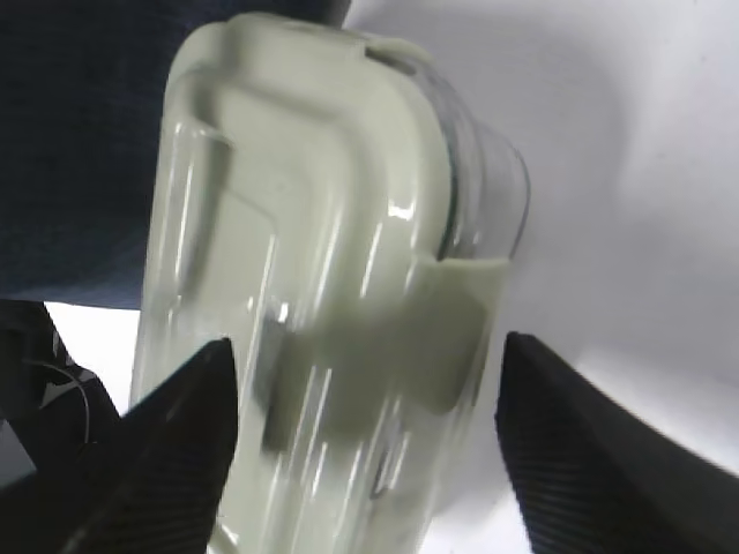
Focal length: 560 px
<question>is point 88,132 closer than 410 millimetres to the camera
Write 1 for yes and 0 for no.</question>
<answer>1</answer>
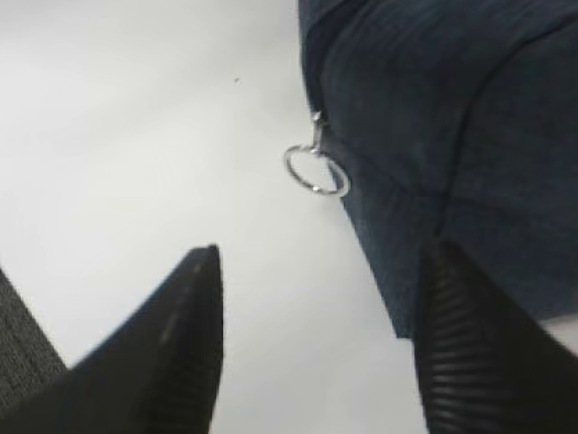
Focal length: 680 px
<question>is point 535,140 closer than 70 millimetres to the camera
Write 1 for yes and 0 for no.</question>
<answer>0</answer>
